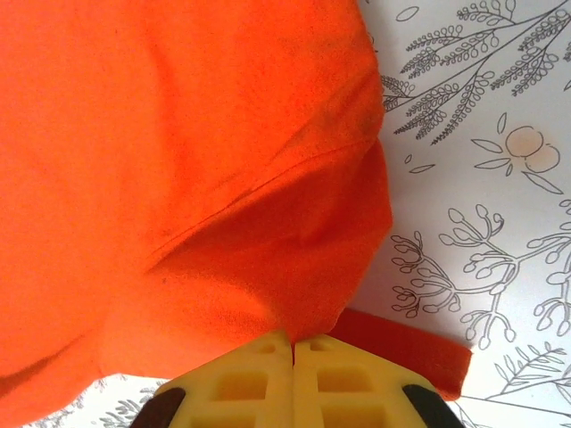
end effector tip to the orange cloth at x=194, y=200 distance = 10.8 cm
